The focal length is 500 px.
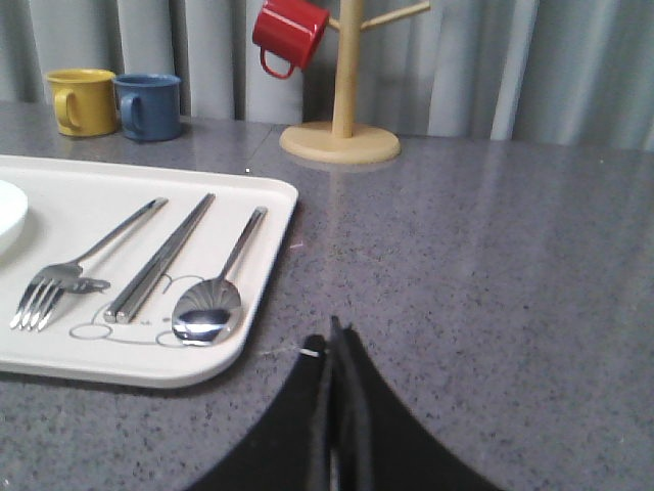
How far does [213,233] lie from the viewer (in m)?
0.385

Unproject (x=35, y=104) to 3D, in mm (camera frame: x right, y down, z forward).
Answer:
(-397, -177, 698)

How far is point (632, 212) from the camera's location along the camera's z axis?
47.7cm

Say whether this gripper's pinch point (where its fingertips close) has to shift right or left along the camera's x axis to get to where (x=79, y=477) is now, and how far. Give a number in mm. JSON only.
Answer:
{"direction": "left", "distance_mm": 99}

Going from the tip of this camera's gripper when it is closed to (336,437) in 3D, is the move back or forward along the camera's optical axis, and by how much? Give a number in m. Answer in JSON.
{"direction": "back", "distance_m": 0.022}

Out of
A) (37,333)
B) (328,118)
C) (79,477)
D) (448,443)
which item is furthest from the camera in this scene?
(328,118)

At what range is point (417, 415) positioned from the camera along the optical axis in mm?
236

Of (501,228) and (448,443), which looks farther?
(501,228)

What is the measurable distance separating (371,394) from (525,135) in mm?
680

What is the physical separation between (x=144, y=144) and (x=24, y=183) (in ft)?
0.496

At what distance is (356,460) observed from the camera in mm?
67

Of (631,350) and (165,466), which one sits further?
(631,350)

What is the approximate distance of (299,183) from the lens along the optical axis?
0.495 metres

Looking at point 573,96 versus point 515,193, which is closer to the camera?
point 515,193

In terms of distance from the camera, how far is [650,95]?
64.5cm

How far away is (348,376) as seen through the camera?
9.1 centimetres

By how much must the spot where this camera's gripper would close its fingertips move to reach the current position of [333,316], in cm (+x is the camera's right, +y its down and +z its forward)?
(0.3, 1.6, 17.1)

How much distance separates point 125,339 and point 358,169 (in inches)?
13.12

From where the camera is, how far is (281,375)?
25.5cm

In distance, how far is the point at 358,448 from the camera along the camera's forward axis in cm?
7.0

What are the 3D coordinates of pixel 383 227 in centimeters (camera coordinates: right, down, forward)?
(5.0, -0.5, 41.7)

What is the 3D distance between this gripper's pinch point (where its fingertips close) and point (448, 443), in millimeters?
133

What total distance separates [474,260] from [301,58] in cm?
31.1

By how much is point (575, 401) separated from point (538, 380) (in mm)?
19

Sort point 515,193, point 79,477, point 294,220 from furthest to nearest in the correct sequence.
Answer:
point 515,193, point 294,220, point 79,477

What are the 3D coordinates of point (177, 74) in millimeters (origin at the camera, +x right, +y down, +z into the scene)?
(-204, -222, 706)

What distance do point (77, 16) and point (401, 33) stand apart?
426 mm
